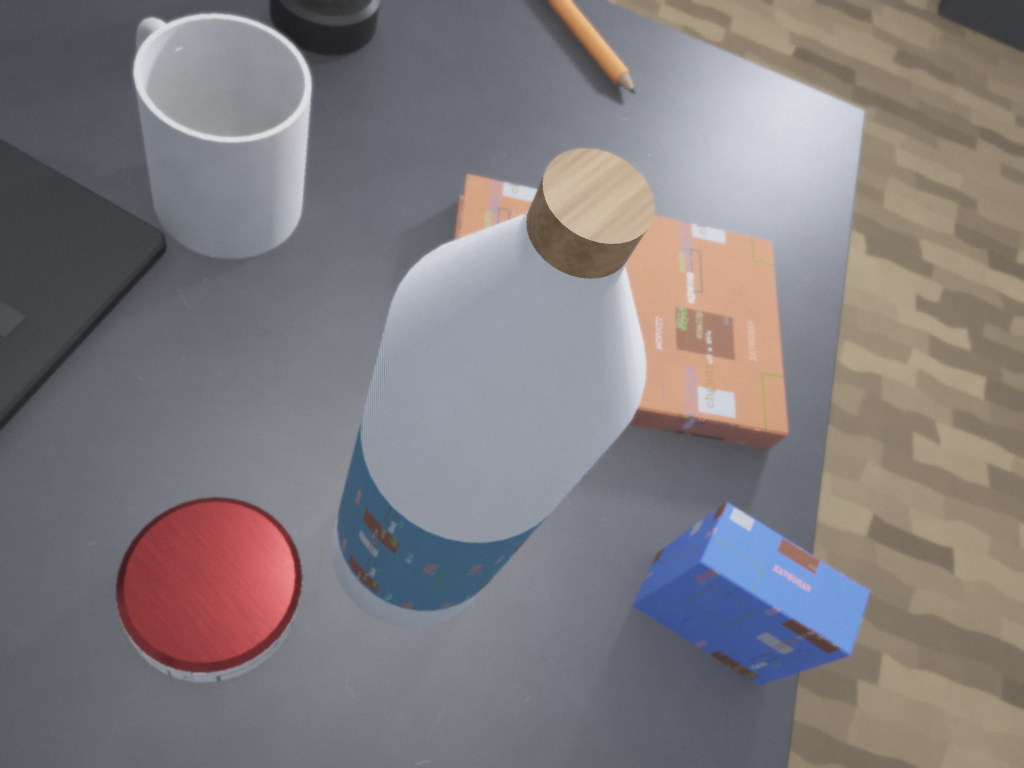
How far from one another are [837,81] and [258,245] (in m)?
1.51

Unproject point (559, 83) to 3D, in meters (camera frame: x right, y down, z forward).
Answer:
(0.036, -0.228, 0.687)

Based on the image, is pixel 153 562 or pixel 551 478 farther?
pixel 153 562

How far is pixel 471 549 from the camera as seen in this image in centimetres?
35.3

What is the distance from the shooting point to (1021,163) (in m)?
1.77

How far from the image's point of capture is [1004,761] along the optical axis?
1195 mm

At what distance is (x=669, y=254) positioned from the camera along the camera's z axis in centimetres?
60.7

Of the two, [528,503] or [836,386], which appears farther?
[836,386]

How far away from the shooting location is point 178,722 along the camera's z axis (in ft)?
1.42

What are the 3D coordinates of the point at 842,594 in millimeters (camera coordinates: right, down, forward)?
(163, 104, 447)

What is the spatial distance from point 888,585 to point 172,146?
114.2cm

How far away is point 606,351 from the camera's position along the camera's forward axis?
0.861ft

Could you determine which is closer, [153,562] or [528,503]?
[528,503]

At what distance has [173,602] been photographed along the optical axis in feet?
1.38

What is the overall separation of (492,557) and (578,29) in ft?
1.59

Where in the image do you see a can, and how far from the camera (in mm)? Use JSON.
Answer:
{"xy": [209, 589], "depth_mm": 428}

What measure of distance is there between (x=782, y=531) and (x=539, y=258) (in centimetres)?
38.2

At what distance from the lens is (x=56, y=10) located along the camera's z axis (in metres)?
0.60

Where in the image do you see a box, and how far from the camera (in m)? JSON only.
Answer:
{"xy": [752, 598], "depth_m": 0.438}
